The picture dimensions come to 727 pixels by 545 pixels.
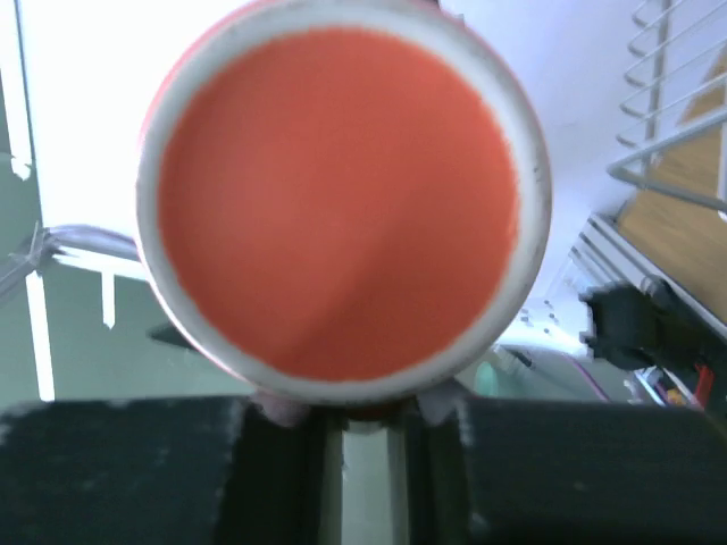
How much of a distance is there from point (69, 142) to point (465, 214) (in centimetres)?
79.2

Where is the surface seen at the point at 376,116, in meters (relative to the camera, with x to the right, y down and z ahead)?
(0.001, -0.026, 0.073)

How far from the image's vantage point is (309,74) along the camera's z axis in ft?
0.236

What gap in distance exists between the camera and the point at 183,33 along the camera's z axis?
23.79 inches

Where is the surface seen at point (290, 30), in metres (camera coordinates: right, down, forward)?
(-0.013, -0.039, 0.071)

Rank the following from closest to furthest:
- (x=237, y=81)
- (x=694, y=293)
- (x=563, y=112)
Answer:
1. (x=237, y=81)
2. (x=694, y=293)
3. (x=563, y=112)

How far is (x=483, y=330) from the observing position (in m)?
0.078

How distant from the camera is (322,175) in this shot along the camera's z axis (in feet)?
0.245

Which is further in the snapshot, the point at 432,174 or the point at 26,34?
the point at 26,34

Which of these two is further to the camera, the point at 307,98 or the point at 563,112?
the point at 563,112

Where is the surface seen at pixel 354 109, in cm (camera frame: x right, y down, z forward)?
(-0.2, -2.7, 7.3)

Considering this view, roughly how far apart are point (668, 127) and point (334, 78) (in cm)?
78.4

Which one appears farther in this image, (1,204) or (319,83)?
(1,204)

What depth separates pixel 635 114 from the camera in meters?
0.660

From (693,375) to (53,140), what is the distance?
0.930 m

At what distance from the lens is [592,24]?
2.036 feet

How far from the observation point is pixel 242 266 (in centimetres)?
7.6

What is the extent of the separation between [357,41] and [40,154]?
0.814 meters

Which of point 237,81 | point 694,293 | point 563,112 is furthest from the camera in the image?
point 563,112

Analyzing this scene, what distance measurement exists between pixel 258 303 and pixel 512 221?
4.6cm

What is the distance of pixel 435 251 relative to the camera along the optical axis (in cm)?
7.6

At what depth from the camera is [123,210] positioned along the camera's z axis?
72.5cm
